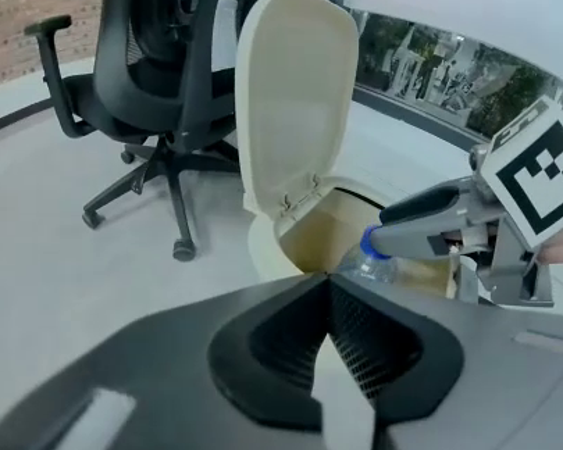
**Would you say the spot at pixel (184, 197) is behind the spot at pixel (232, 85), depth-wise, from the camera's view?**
Yes.

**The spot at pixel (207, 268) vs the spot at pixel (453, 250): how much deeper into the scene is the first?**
About 49 centimeters.

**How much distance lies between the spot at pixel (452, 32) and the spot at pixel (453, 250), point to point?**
About 79 centimeters.

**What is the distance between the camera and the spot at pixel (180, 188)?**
About 67 centimeters.

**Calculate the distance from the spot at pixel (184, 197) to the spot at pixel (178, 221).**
About 22 centimeters.

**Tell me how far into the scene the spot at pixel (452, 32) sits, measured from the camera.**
About 35 centimeters.

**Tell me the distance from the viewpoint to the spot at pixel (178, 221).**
About 62 centimeters.

